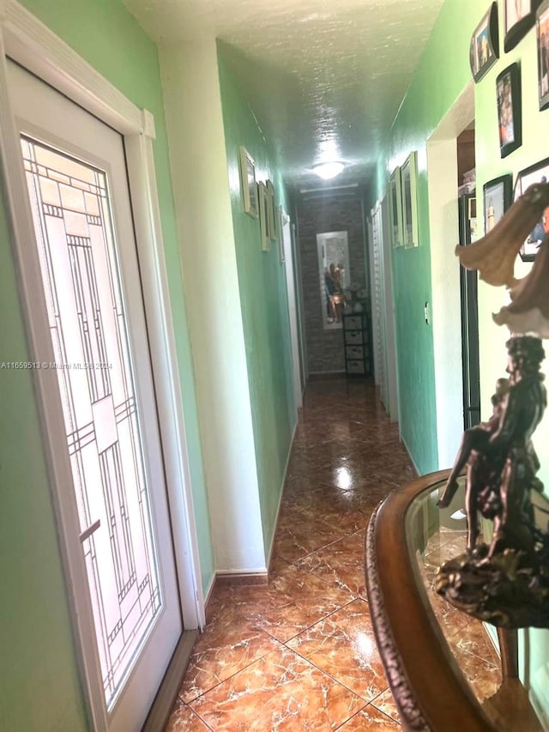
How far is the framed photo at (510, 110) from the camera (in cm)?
131.4
